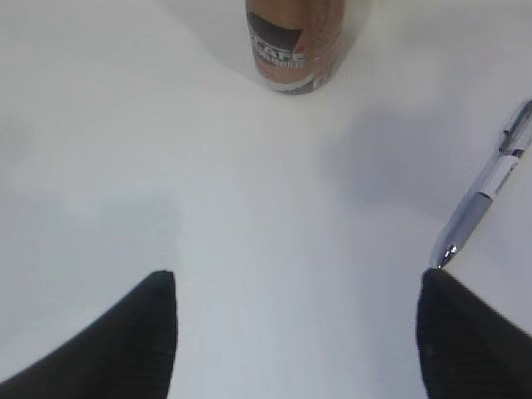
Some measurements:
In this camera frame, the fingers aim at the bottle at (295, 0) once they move up.
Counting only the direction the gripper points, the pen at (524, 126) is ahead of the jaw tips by 22.0 cm.
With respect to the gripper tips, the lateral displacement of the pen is 15.4 cm to the right.
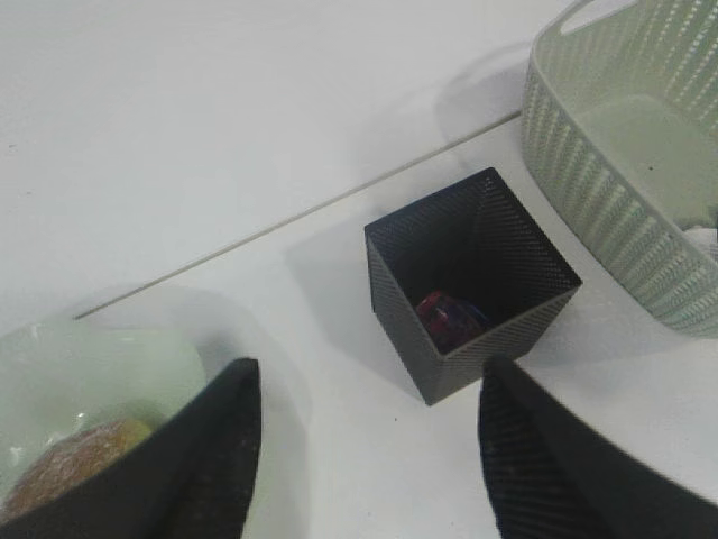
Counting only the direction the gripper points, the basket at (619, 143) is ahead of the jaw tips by 29.8 cm.
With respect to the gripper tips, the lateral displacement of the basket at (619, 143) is 18.1 cm to the right.
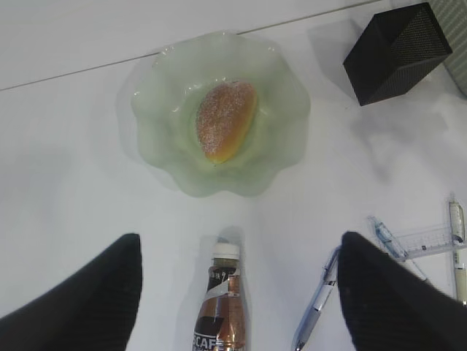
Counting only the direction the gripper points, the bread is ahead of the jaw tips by 31.8 cm.
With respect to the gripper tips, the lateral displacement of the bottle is 1.8 cm to the left.
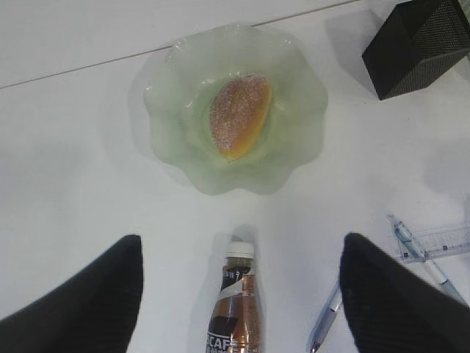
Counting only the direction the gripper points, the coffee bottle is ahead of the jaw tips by 18.9 cm.
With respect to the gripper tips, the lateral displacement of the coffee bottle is 0.5 cm to the left.
